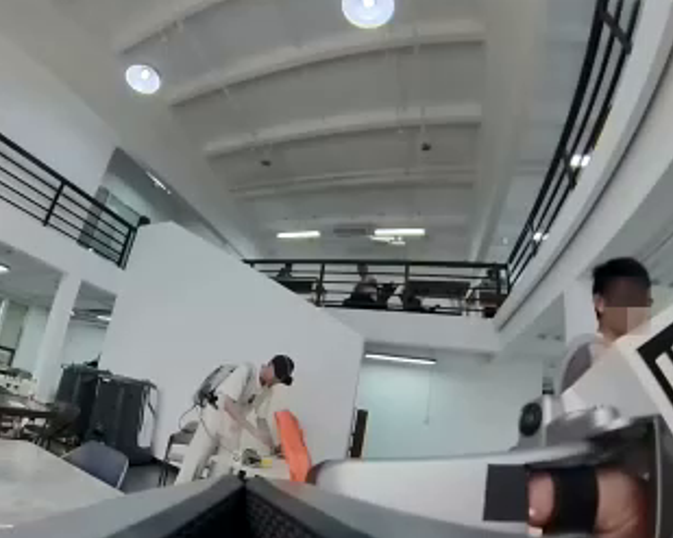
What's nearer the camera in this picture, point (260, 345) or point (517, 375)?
point (260, 345)
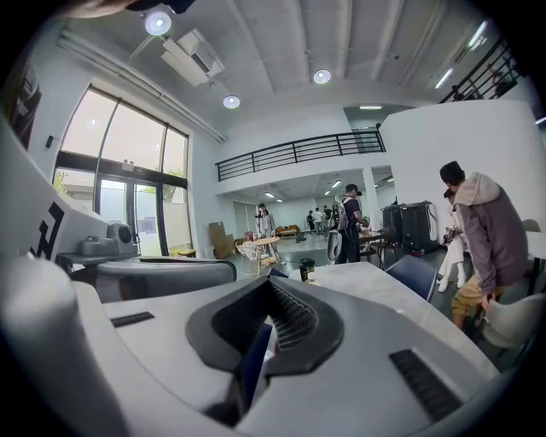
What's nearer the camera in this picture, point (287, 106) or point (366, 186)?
point (366, 186)
